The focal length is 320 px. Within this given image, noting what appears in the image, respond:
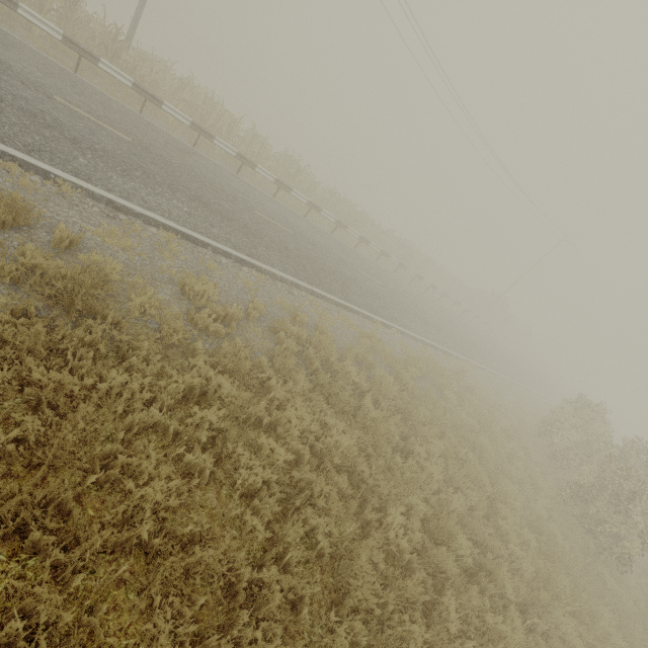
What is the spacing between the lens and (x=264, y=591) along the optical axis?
357 cm

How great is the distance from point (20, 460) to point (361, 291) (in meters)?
11.7

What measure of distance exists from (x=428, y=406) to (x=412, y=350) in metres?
3.40

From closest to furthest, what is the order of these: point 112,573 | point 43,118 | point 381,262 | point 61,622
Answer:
point 61,622 < point 112,573 < point 43,118 < point 381,262

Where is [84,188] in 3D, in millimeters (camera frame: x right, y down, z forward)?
(-4824, -2723, 6527)

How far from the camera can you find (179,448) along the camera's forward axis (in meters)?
4.35

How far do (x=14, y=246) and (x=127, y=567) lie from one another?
460 centimetres

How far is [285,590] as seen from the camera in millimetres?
3617

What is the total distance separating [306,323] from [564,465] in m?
12.9

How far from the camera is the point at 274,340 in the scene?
23.9 ft

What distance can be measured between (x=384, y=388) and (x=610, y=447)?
37.6 ft

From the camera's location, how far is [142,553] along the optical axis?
3322 mm

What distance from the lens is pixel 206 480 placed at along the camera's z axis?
4090mm

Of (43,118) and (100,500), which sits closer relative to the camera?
(100,500)

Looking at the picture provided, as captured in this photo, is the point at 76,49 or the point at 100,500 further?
the point at 76,49

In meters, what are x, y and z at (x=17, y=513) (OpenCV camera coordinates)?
(-2.64, 1.64, 2.80)

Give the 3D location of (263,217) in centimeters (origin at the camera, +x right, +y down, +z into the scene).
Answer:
(-224, -397, 1205)

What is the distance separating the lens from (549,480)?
12.0 metres

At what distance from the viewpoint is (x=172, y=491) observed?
328 cm

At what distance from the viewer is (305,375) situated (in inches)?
285

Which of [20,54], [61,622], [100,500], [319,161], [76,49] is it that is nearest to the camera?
[61,622]

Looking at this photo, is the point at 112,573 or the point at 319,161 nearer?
the point at 112,573

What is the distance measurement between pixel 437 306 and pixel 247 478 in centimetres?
2140
